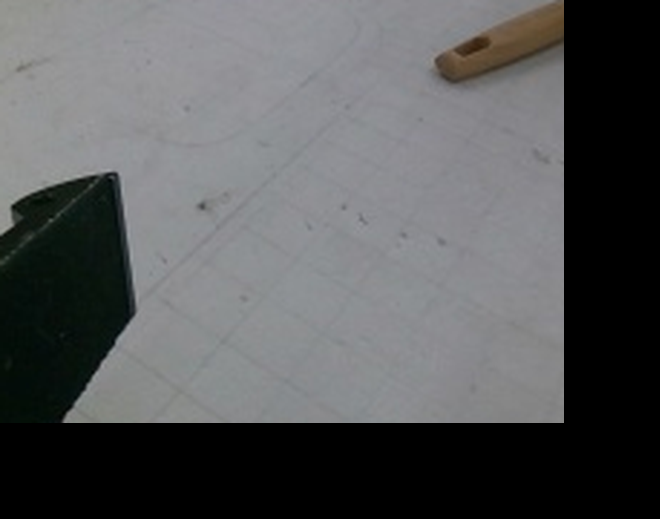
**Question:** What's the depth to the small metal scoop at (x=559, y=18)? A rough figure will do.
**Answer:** 33cm

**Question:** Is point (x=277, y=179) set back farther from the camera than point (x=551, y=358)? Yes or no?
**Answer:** Yes

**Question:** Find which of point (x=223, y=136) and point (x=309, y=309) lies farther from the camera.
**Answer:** Point (x=223, y=136)

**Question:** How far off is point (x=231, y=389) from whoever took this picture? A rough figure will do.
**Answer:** 19cm

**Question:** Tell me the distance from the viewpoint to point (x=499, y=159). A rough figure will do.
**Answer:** 27cm

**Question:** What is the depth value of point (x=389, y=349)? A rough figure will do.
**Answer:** 20cm

